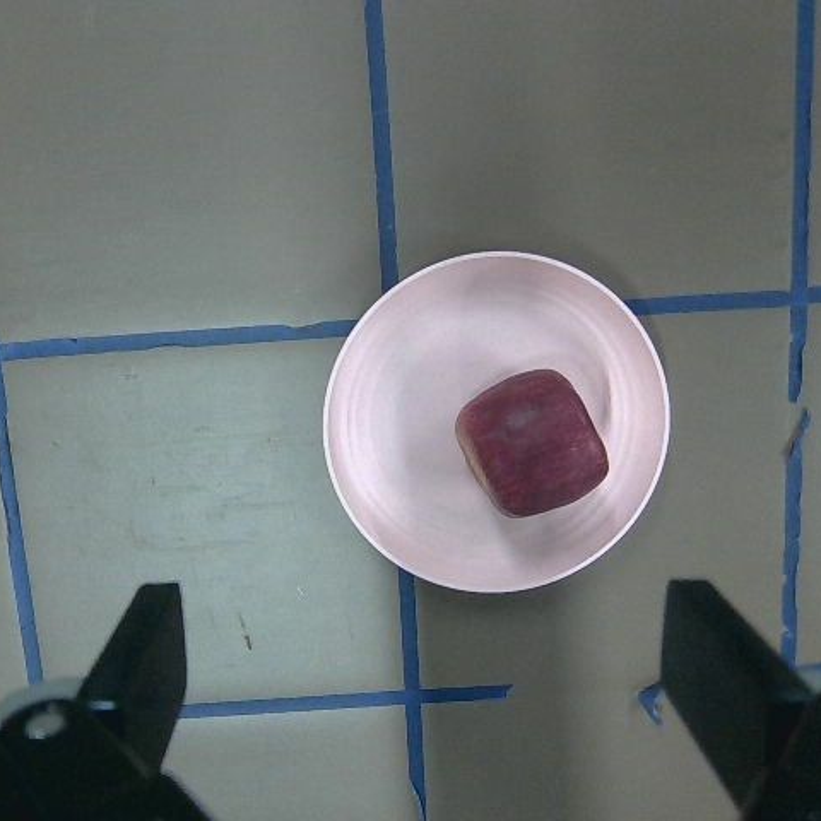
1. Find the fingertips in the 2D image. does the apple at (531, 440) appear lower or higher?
Higher
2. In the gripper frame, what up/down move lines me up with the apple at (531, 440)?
Down 1.1 inches
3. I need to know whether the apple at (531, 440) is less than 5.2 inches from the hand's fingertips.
No
